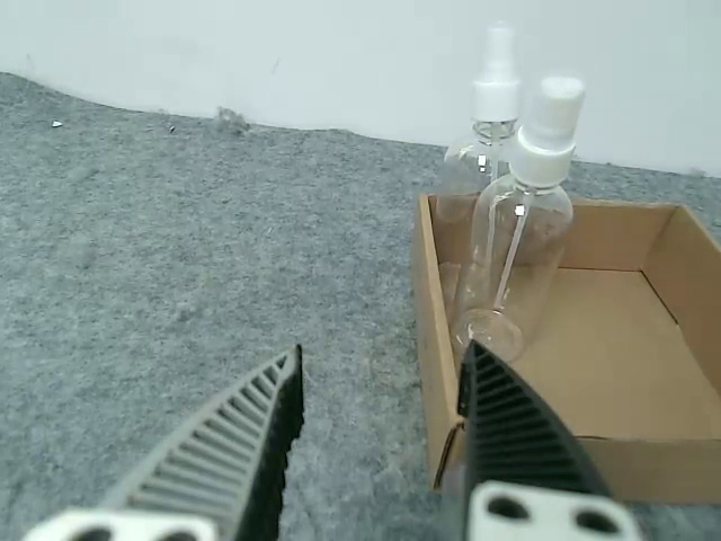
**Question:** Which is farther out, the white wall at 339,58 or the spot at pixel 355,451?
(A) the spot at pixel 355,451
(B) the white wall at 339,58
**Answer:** B

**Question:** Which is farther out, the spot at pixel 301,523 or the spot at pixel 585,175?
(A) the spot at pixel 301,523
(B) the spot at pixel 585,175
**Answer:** B

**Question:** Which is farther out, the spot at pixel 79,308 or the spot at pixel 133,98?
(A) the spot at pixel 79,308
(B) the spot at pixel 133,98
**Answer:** B

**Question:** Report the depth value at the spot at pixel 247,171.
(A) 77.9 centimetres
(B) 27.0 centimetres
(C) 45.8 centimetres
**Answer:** C

